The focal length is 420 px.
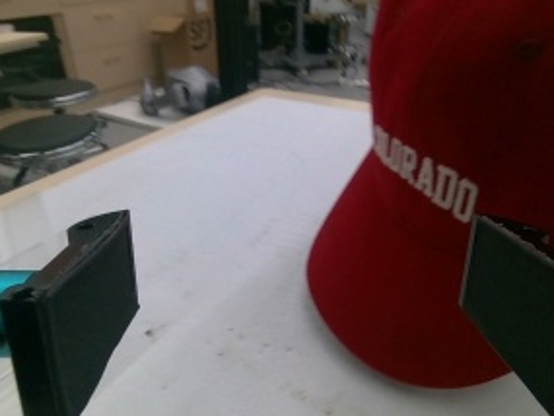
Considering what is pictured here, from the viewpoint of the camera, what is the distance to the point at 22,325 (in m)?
0.061

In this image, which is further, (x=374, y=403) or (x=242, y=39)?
(x=242, y=39)

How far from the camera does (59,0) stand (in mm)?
2262

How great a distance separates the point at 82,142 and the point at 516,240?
49.66 inches

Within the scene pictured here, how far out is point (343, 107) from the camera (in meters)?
0.698

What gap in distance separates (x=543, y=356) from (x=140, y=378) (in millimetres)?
213

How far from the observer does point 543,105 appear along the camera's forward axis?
15.4 centimetres

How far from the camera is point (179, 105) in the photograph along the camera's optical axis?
2.431 meters

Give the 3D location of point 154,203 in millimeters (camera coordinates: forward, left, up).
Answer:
(419, 124, 5)

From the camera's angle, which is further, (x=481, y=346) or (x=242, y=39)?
(x=242, y=39)

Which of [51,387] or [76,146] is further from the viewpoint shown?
[76,146]

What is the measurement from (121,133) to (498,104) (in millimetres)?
2279

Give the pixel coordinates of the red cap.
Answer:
(506, 146)

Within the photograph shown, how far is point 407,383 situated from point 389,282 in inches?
2.28

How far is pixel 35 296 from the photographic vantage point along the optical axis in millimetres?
61

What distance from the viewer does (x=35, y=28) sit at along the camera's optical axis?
7.182 feet

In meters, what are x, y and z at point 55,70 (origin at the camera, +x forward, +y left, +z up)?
(2.341, 1.271, 0.786)

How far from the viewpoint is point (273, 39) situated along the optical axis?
390.7cm
